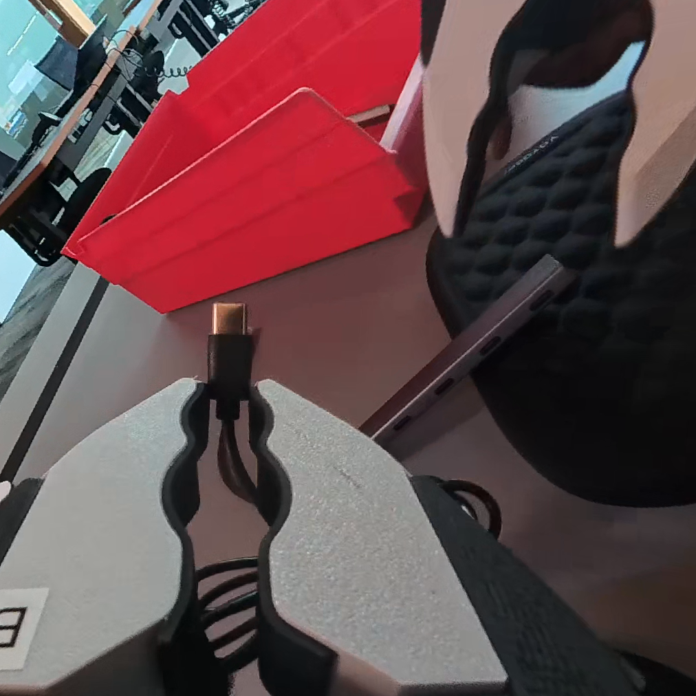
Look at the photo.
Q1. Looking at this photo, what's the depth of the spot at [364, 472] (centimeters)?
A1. 10.3 cm

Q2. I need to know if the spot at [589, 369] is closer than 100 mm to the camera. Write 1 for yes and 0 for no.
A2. 0

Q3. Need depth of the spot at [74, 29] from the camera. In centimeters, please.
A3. 418.2 cm

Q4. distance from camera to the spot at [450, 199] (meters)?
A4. 0.215 m

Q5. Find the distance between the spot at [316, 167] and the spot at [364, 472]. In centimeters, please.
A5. 24.2 cm

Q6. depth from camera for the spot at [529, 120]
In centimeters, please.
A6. 34.4 cm

